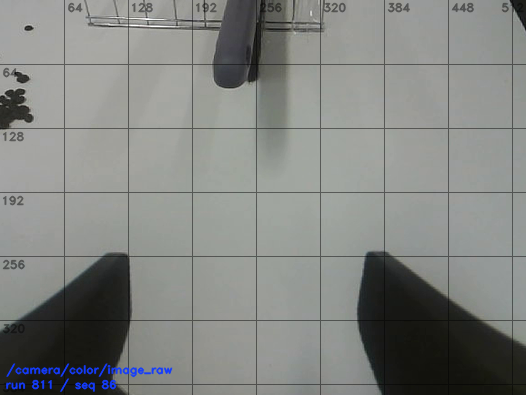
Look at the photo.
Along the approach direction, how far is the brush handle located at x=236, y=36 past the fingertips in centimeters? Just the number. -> 27.1
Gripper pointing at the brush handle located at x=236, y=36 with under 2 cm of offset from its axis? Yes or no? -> No
